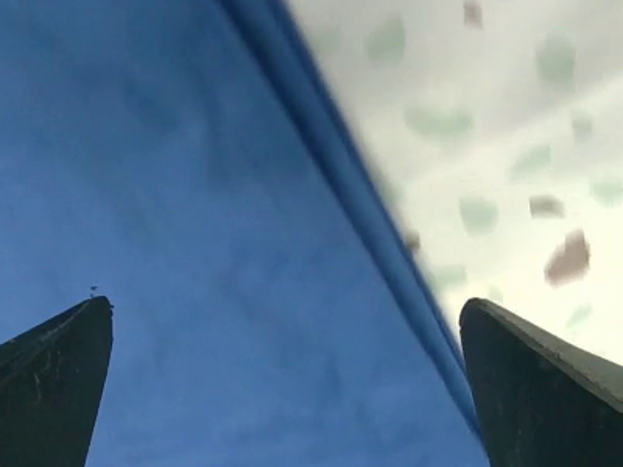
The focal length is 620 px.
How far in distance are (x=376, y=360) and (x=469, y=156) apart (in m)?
0.102

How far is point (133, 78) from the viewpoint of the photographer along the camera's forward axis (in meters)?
0.157

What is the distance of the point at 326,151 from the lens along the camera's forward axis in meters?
0.171

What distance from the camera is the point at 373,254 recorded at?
0.199m

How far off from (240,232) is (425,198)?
59 mm

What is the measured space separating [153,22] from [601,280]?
161 mm

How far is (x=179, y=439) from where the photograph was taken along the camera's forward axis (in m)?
0.301

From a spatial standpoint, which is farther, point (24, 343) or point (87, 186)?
point (87, 186)

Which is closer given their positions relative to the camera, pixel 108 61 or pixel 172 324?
pixel 108 61

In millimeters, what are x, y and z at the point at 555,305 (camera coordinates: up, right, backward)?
(-25, 85, -215)

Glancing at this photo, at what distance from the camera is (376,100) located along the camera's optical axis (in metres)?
0.160

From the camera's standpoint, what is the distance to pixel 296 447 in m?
0.297

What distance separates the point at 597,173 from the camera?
0.569 ft

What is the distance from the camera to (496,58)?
0.492ft

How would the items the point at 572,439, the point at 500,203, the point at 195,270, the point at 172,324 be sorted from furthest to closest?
the point at 172,324 → the point at 195,270 → the point at 500,203 → the point at 572,439

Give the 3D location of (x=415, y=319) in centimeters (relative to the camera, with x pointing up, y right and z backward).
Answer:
(-3.1, 3.7, -22.2)

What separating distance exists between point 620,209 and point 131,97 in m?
0.143
